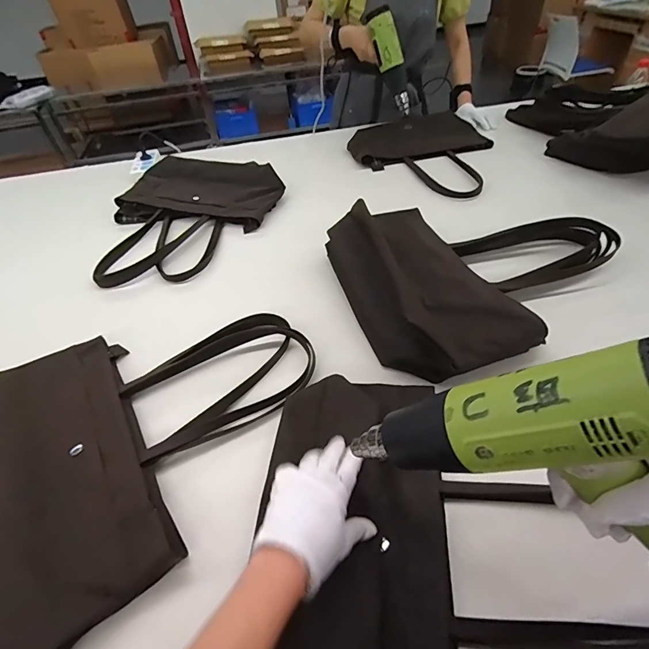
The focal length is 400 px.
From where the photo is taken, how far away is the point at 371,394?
53.3 cm

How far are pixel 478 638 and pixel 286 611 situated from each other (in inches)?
7.63

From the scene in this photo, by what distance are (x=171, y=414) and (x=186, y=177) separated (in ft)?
2.30

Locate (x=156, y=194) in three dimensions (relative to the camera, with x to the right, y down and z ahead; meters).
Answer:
(-0.426, -0.329, 1.005)

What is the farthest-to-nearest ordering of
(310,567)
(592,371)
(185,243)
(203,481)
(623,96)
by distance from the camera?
(623,96) > (185,243) > (203,481) > (310,567) > (592,371)

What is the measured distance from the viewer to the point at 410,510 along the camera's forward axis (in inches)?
17.46

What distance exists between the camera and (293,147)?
1.24m

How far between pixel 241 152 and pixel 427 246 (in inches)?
31.98

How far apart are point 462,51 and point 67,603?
5.116 feet

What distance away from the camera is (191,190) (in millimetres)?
1005

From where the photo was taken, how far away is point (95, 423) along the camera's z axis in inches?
21.31

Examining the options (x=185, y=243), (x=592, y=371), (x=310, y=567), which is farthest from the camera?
(x=185, y=243)

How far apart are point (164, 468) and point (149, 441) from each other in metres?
0.05

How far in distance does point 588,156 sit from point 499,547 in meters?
0.96

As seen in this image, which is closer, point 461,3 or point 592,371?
point 592,371

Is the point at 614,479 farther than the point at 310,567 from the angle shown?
No

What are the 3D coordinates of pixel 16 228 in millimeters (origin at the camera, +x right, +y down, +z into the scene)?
(-887, -276, 1141)

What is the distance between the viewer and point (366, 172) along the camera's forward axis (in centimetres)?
110.2

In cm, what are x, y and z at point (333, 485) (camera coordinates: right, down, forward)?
(1.0, 16.8, 41.4)

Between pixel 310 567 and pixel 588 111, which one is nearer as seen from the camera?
pixel 310 567

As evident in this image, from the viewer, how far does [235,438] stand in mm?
537

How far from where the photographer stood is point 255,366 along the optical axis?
62.4cm

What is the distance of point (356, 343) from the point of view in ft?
2.10
